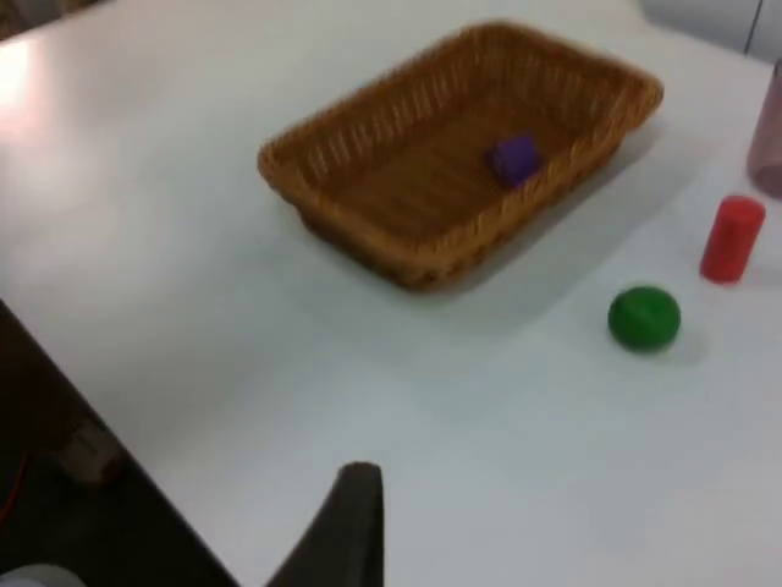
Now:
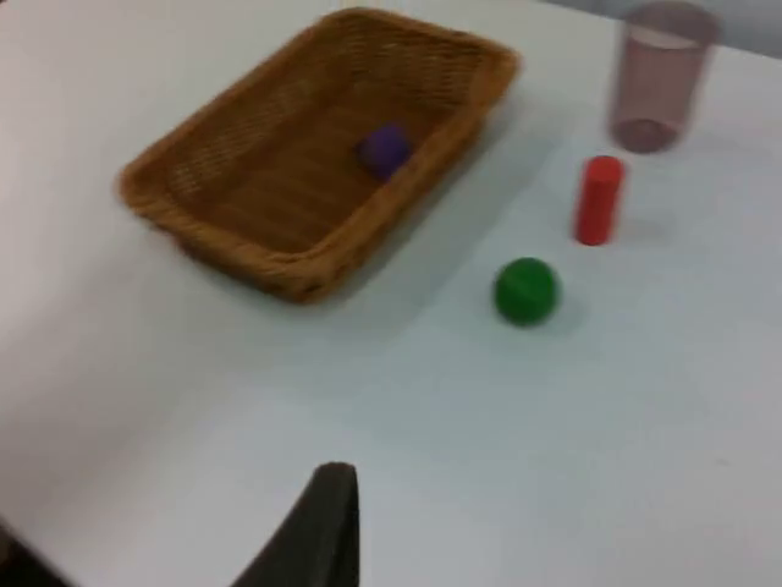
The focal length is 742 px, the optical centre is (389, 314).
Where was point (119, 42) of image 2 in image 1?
[270, 26]
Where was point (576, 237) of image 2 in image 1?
[703, 273]
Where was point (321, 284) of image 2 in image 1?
[438, 277]
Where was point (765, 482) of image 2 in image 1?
out of view
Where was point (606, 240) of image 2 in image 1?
[735, 280]
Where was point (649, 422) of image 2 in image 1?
[758, 469]
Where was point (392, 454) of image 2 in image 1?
[487, 455]
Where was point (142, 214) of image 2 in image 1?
[276, 187]
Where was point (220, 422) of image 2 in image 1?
[322, 395]
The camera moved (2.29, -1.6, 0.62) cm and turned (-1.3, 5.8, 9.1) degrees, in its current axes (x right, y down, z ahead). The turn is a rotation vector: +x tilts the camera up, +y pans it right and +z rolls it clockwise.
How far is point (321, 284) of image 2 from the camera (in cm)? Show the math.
In image 1: (438, 277)
Lens distortion: small
Corrected for the turn = (438, 277) rotated by (1.3, -5.8, -9.1) degrees = (355, 259)
Disparity in x = 355 - 321 = 34 px
Pixels from centre = 355 - 389 = -34 px
Depth = (focal length × move right - pixels from centre × move ahead) / disparity = (742 × 2.29 - (-34) × 0.62) / 34 = (1699.18 - (-21.08)) / 34 = 1720.26 / 34 = 50.6 cm
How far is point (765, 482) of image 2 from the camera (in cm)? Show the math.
In image 1: out of view, so can't triangulate
Estimated depth ≈ 41.4 cm
